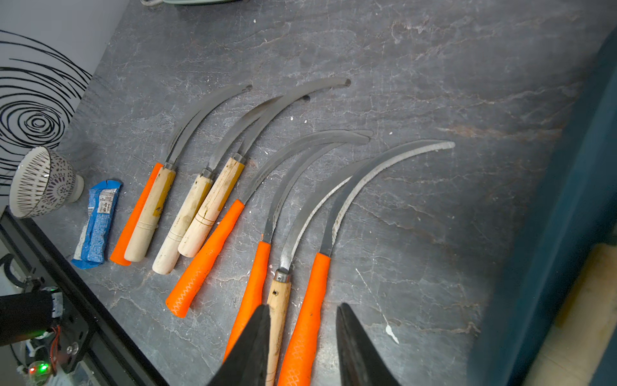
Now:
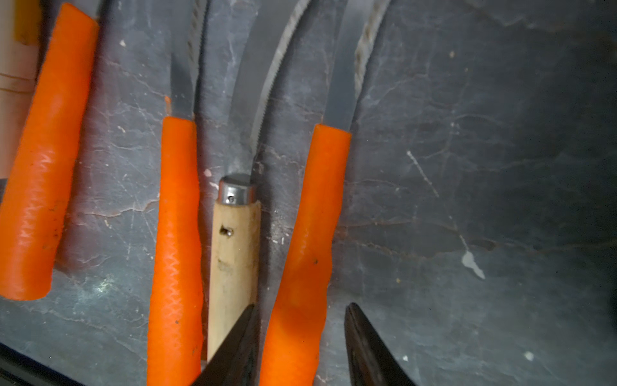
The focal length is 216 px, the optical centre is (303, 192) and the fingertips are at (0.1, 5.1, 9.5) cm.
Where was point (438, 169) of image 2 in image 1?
[369, 278]
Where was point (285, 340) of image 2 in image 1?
[294, 357]
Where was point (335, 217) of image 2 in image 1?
[323, 295]
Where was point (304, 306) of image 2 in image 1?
[305, 337]
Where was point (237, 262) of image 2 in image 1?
[277, 308]
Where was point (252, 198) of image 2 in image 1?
[288, 280]
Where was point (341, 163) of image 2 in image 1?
[326, 270]
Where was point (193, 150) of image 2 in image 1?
[267, 256]
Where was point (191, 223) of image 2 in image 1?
[260, 288]
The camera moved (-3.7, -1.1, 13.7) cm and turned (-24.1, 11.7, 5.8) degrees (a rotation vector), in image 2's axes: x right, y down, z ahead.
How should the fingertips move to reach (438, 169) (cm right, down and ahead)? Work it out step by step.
Same point in image 1: (369, 278)
Lens distortion: small
With the camera's turn undone = (369, 278) rotated by (24.1, -11.7, -5.8) degrees = (323, 177)
Disparity in x = 323 - 438 = -115 px
Pixels from centre = 323 - 303 = 20 px
Depth = (focal length * move right - pixels from centre * move ahead) / disparity = (216 * (-3.7) - 20 * 13.7) / (-115) = (-799.2 - 274) / (-115) = -1073.2 / (-115) = 9.3 cm
Right of the camera = (x - centre x) * depth / focal length = (438 - 303) * 9.3 / 216 = 5.8 cm
Down from the camera = (y - centre y) * depth / focal length = (169 - 192) * 9.3 / 216 = -1.0 cm
Offset = (right, down, depth) - fingertips = (5.8, -1.0, 9.3) - (0.1, 5.1, 9.5) = (5.7, -6.1, -0.2) cm
Is that point where the fingertips would close? no
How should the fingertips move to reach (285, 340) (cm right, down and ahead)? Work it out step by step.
Same point in image 1: (294, 357)
Lens distortion: small
With the camera's turn undone = (294, 357) rotated by (24.1, -11.7, -5.8) degrees = (264, 247)
Disparity in y = 247 - 340 = -93 px
Pixels from centre = 247 - 192 = 55 px
Depth = (focal length * move down - pixels from centre * move ahead) / disparity = (216 * (-1.1) - 55 * 13.7) / (-93) = (-237.6 - 753.5) / (-93) = -991.1 / (-93) = 10.7 cm
Right of the camera ~ -0.9 cm
Down from the camera ~ 6.8 cm
Offset = (right, down, depth) - fingertips = (-0.9, 6.8, 10.7) - (0.1, 5.1, 9.5) = (-1.0, 1.7, 1.2) cm
Is that point where the fingertips would close? no
